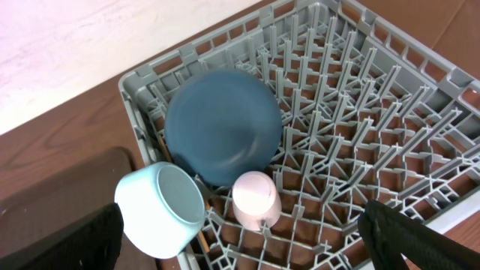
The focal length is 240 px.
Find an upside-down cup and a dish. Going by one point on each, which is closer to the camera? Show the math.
Upside-down cup: pixel (256, 199), depth ~ 30.6 cm
Dish: pixel (223, 126), depth ~ 36.0 cm
Comparison: 30.6 < 36.0
Answer: upside-down cup
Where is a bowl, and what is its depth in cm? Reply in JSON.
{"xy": [161, 210], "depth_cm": 25.9}
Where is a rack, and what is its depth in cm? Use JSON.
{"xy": [240, 247], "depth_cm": 37.7}
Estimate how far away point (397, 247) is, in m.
0.076
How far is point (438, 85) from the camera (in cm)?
38.9
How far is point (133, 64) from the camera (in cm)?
62.6
